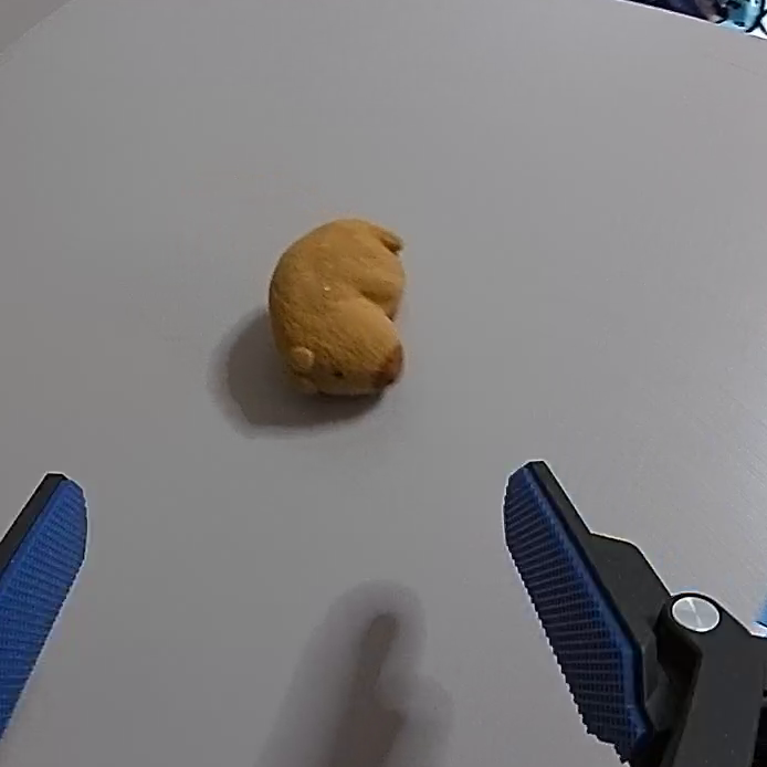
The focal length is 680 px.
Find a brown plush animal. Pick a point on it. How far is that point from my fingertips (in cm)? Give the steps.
Where the fingertips would meet: at (301, 492), depth ≈ 12.9 cm
Brown plush animal: at (343, 312), depth ≈ 16.6 cm
Forward = object depth - fingertip depth = 16.6 - 12.9 = 3.7 cm
Right of the fingertips ≈ 1.1 cm
Down from the fingertips ≈ -3.5 cm
Distance = √(forward² + right² + down²) = √(3.7² + 1.1² + (-3.5)²) = 5.2 cm
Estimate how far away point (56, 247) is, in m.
0.257
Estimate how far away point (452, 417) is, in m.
0.168
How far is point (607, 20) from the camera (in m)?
0.261
